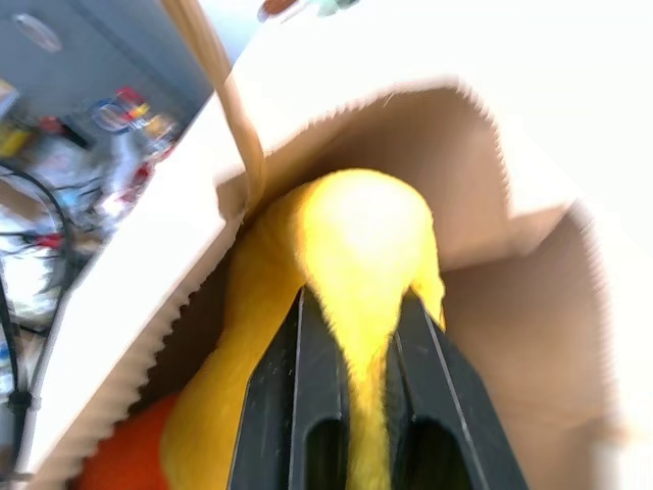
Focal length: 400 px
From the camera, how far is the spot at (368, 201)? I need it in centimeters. 8.4 cm
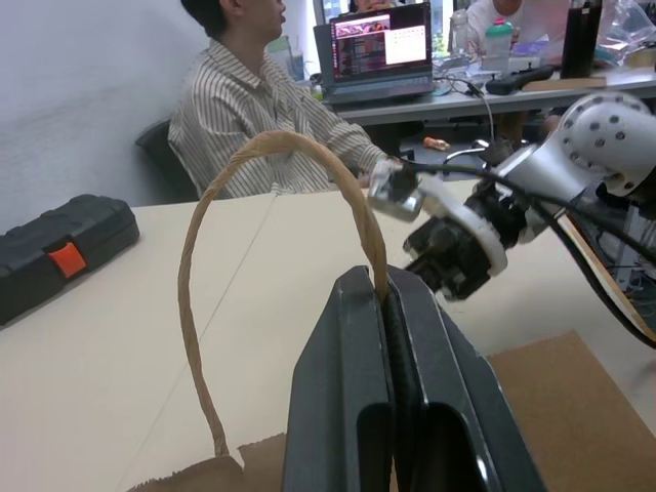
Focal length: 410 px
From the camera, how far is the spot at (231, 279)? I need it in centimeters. 53.4 cm
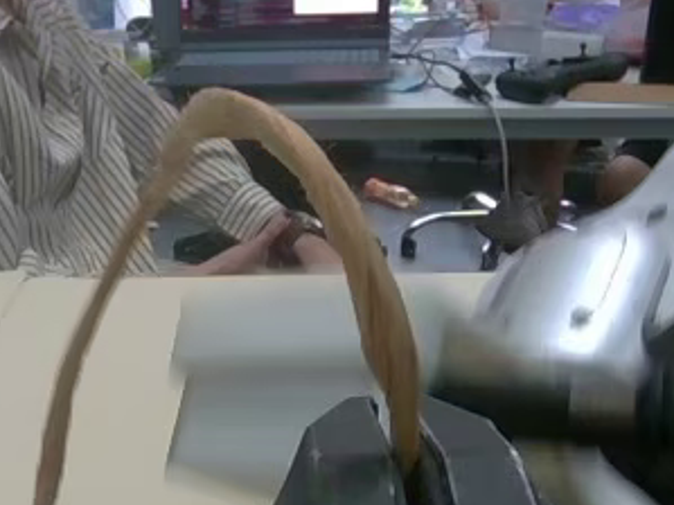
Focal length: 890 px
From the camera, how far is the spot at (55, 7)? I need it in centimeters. 114.1 cm
